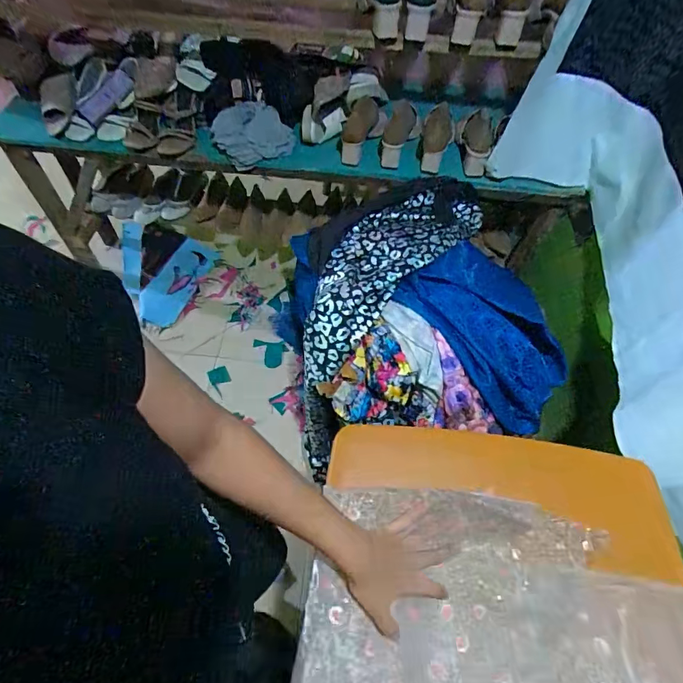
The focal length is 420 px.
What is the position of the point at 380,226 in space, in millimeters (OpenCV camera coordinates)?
(97, -287, 1053)

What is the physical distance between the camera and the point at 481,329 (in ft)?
2.905

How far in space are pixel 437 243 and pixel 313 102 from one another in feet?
1.751

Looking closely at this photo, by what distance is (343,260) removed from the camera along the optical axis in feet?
3.254

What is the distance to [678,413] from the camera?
692 mm

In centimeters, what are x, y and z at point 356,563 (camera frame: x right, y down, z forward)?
(1.6, 23.2, 44.3)

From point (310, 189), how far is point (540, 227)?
0.814 m

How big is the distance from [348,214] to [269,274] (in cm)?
39.8

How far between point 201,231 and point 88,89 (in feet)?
2.193

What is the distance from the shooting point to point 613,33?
0.850 m

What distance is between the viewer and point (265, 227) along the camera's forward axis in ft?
5.782

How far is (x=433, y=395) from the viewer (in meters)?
0.865

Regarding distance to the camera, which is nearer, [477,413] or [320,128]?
[477,413]

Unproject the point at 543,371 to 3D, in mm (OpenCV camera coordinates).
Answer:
(410, 60, 867)

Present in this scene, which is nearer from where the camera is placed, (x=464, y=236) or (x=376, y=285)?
(x=376, y=285)

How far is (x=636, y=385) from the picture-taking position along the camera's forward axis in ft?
2.450

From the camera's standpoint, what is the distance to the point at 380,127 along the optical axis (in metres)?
1.142

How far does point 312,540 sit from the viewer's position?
0.432 meters

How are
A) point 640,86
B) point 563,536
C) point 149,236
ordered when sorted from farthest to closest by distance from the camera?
point 149,236, point 640,86, point 563,536

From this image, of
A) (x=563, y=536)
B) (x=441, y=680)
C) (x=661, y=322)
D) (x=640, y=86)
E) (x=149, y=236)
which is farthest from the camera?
(x=149, y=236)

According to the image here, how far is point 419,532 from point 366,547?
0.340 ft

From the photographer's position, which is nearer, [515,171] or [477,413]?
[477,413]

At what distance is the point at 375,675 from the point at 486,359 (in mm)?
586
